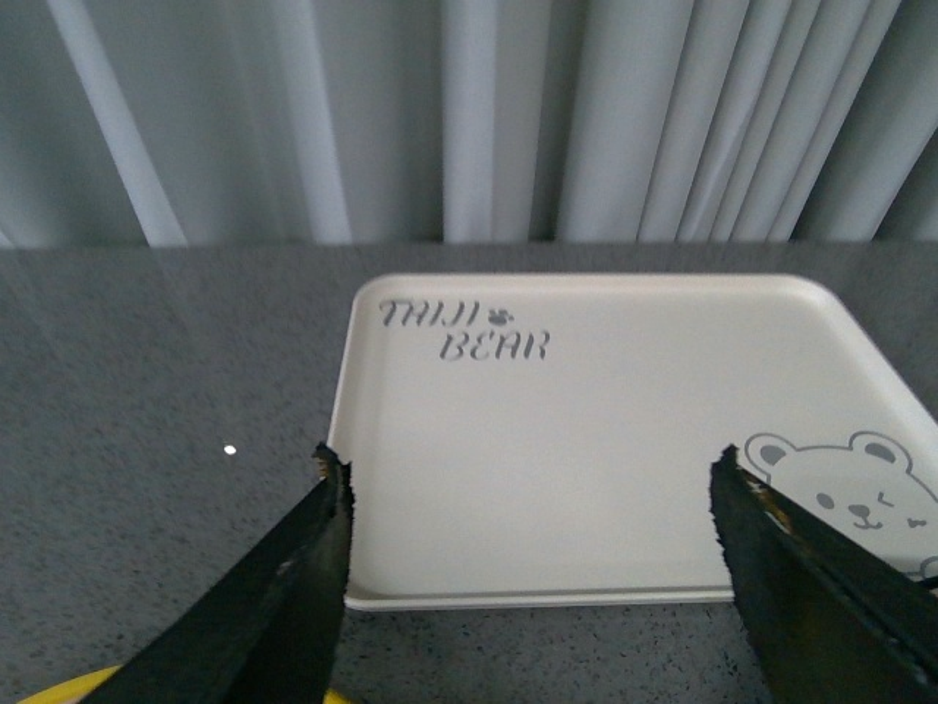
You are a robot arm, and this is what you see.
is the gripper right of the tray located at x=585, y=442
No.
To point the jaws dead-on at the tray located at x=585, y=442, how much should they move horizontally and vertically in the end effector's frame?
72 millimeters to the right and 180 millimeters down.
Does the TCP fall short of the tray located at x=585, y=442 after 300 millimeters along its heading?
No.
